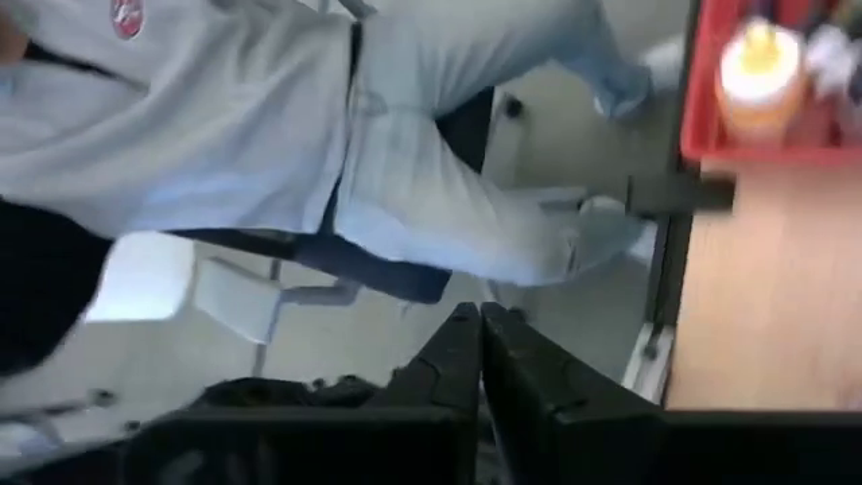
> In the hand cam, gripper up or down to aim squarely at the yellow cap near [761, 53]?
Up
> If I'm looking through this camera, how far away is the yellow cap near [761, 53]?
178 mm
> Compared with the jaws, is the yellow cap near [761, 53] on the left or the right?
Right
